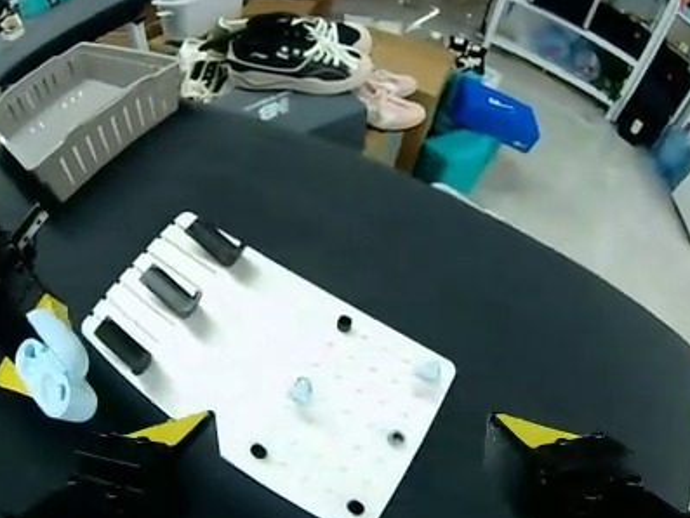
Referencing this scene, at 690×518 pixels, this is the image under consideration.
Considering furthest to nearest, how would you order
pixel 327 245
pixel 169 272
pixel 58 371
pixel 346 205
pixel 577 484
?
pixel 346 205, pixel 327 245, pixel 169 272, pixel 58 371, pixel 577 484

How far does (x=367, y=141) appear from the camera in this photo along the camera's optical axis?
82.5 centimetres

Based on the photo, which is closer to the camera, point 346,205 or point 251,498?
point 251,498

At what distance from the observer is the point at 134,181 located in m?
0.38

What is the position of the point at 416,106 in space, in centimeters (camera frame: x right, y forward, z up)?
(17.0, 82.7, 37.2)

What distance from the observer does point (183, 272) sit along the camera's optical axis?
1.011ft

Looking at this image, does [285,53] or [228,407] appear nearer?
[228,407]

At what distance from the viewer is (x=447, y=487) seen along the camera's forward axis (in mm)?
236

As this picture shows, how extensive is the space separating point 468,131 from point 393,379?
1163 millimetres

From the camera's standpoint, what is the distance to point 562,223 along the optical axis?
4.805 feet

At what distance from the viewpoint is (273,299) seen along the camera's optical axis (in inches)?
11.90

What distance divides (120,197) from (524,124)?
1262 millimetres

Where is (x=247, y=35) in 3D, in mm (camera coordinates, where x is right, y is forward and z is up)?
(-205, 650, 472)

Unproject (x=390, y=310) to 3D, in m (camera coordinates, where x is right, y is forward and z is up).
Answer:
(0.039, 0.316, -0.045)

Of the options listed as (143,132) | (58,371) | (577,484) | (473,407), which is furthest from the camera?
(143,132)

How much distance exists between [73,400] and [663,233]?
2.49 meters

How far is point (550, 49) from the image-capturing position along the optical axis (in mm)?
2238

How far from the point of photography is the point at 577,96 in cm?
232.0

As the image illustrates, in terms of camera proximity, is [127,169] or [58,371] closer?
[58,371]

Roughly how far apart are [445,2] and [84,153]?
3.91m

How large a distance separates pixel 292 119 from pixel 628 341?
0.65 meters

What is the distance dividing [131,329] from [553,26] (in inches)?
125.45

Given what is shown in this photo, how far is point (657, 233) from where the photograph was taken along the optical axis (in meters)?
1.56
